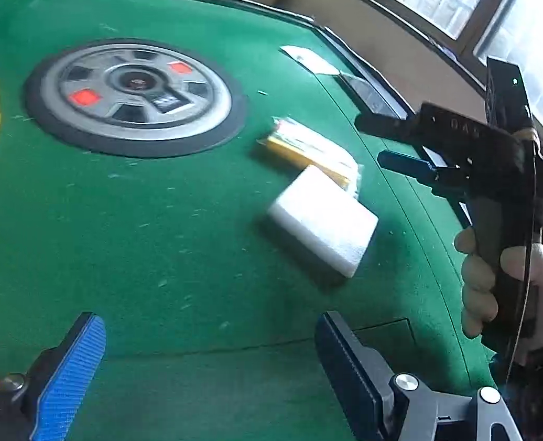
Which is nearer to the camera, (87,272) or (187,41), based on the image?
(87,272)

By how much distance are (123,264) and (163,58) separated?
26.2cm

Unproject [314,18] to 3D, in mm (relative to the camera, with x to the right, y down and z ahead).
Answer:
(320, -1223, 1703)

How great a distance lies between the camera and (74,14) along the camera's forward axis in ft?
1.07

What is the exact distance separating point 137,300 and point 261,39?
0.47m

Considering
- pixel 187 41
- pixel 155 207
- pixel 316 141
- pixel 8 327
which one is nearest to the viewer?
pixel 8 327

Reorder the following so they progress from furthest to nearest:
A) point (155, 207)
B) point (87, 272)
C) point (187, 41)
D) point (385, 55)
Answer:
point (385, 55) → point (187, 41) → point (155, 207) → point (87, 272)

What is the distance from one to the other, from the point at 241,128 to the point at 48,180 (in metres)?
0.18

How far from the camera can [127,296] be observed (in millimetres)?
158

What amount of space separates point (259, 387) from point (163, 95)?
10.05 inches

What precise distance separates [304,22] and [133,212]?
2.218ft

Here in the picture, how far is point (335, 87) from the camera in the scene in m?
0.46

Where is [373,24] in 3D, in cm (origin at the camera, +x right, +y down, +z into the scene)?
(55.3, -96.2, 135.0)

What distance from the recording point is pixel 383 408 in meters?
0.07

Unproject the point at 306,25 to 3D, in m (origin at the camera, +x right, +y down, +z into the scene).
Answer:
(0.102, -0.449, 0.657)

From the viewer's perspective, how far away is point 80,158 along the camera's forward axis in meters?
0.20

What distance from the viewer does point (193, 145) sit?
249mm

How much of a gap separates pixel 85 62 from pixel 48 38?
8.7cm

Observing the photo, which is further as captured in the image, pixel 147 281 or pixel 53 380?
pixel 147 281

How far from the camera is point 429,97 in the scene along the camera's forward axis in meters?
1.16

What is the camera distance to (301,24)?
651 millimetres

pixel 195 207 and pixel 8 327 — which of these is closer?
pixel 8 327

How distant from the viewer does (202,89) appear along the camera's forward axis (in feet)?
1.01
